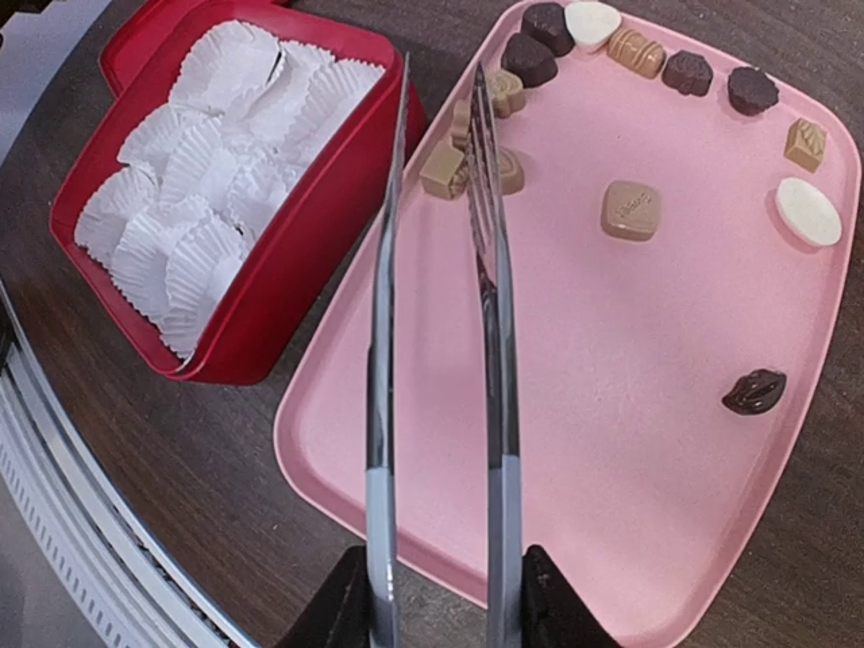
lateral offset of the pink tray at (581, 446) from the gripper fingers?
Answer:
right 60 mm
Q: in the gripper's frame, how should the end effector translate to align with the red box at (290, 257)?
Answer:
left 67 mm, up 35 mm
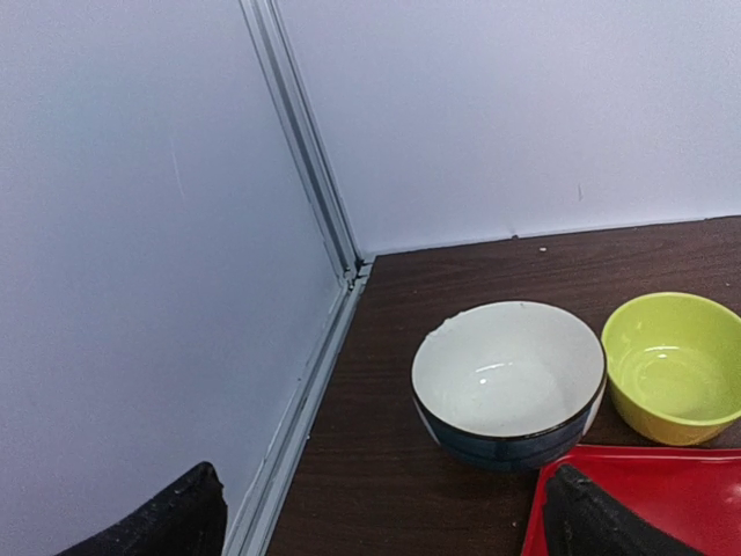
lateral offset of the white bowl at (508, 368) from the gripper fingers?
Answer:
right 84 mm
